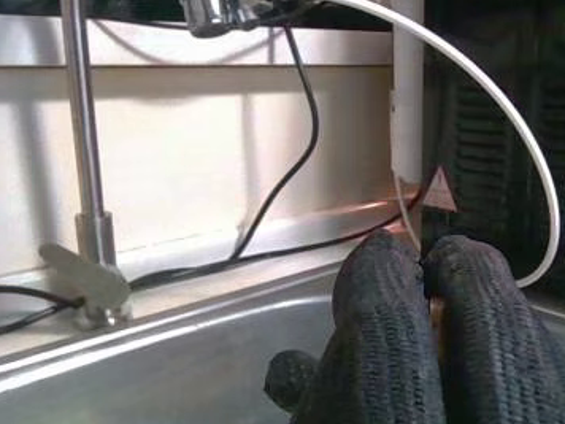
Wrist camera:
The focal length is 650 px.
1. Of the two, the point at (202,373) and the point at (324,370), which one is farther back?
point at (202,373)
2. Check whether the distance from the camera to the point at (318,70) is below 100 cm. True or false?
True
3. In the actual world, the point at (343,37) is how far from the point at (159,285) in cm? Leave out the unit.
31.0
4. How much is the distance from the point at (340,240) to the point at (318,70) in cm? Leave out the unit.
18.9
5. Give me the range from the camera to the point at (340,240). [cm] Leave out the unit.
72.2
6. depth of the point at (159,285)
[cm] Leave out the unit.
59.3
